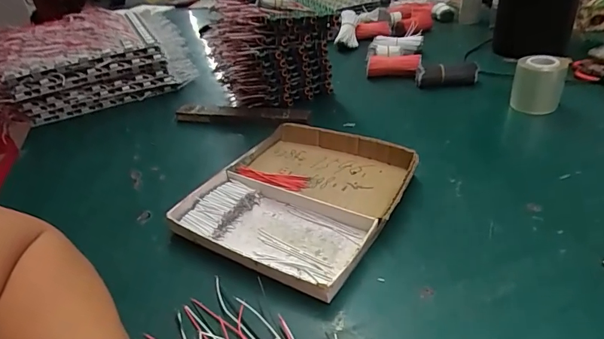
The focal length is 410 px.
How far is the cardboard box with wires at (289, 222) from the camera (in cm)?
43.4
